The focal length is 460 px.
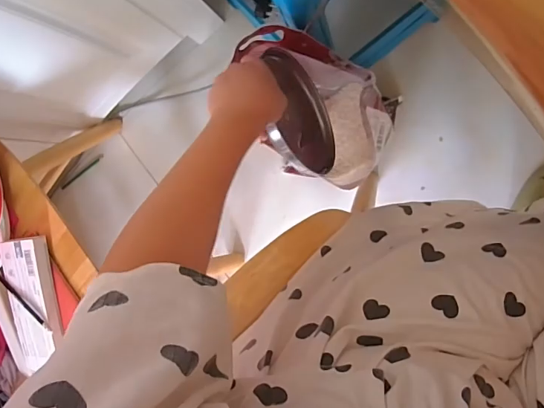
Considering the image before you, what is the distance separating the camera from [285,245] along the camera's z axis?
0.554m

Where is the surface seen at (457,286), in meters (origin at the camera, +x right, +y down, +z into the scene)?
(0.161, 0.068, 0.369)

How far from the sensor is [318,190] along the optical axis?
957 millimetres

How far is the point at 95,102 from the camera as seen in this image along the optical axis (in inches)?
35.70

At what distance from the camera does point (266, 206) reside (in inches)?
38.27

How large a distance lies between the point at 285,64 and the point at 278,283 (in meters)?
0.284

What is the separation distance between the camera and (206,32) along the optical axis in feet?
3.215

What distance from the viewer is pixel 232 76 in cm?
44.1

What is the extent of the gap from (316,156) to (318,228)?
9.2 centimetres

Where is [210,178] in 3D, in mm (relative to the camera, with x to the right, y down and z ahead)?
(-48, -20, 360)

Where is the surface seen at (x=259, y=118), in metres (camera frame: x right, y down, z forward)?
(-0.012, -0.079, 0.416)

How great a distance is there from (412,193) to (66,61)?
2.349 ft

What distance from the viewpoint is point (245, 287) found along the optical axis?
1.847 ft

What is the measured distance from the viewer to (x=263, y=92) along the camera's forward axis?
432 mm

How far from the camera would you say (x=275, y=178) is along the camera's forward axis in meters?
0.972
